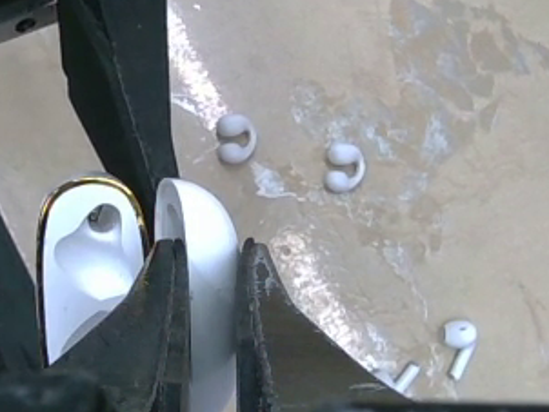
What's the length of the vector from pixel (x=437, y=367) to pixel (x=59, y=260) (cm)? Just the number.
29.3
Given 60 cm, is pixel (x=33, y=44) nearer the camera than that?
Yes.
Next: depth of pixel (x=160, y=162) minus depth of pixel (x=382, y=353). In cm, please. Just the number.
-23.7
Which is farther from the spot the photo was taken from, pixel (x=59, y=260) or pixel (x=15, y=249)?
pixel (x=15, y=249)
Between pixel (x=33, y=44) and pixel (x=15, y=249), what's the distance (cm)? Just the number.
12.1
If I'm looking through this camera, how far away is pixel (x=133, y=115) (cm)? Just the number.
15.2
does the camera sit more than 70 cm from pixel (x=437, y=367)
No.
